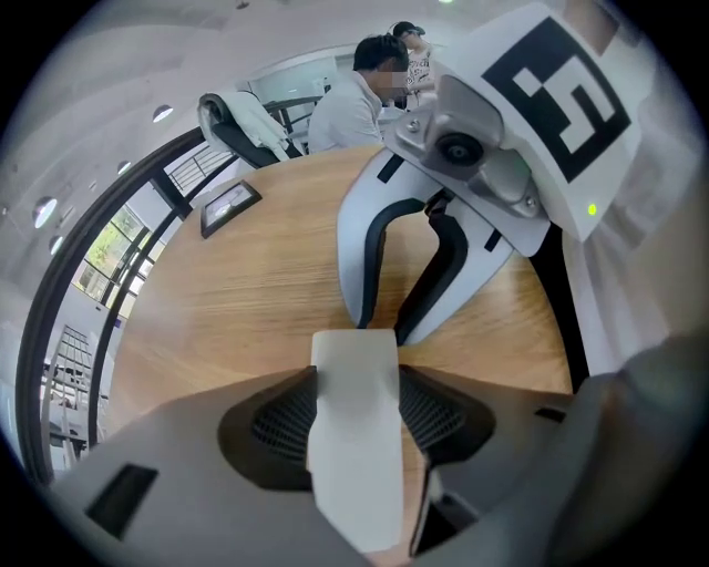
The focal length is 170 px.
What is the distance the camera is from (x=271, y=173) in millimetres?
395

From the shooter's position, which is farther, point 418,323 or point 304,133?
point 304,133

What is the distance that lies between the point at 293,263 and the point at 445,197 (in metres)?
0.182

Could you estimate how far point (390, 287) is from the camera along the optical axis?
17.2cm

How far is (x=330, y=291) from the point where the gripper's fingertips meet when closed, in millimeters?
89

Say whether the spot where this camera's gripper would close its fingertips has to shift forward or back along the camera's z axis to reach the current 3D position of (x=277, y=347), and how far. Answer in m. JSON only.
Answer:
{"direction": "forward", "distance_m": 0.045}

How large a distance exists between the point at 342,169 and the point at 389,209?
332 millimetres

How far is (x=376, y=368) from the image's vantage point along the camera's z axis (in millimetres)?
103

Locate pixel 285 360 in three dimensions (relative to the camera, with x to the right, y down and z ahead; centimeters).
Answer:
(-6.7, 7.6, 14.8)

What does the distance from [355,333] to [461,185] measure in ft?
0.350

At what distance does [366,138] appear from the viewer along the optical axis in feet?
1.603

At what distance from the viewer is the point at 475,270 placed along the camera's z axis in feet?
0.282

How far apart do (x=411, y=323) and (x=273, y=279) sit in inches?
6.66

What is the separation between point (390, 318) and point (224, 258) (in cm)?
27.3

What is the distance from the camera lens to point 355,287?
0.303 feet

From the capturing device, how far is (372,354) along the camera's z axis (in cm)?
10.6

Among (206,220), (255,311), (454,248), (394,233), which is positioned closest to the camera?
(454,248)

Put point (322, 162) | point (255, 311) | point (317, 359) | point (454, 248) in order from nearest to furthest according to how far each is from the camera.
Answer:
1. point (454, 248)
2. point (317, 359)
3. point (255, 311)
4. point (322, 162)

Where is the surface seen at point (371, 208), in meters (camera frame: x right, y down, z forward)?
(0.009, -0.037, 0.078)

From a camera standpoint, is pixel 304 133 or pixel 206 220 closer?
pixel 206 220

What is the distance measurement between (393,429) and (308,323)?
0.389ft

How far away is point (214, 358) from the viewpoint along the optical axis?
154 mm

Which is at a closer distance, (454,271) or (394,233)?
(454,271)

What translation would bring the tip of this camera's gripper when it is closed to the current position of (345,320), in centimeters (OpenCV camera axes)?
(-1.7, -1.7, 5.1)

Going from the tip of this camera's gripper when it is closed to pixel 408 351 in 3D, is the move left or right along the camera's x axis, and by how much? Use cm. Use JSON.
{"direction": "right", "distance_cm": 4.1}

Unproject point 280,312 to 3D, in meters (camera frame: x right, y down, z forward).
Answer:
(-0.081, 0.033, 0.174)

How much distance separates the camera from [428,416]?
6.1cm
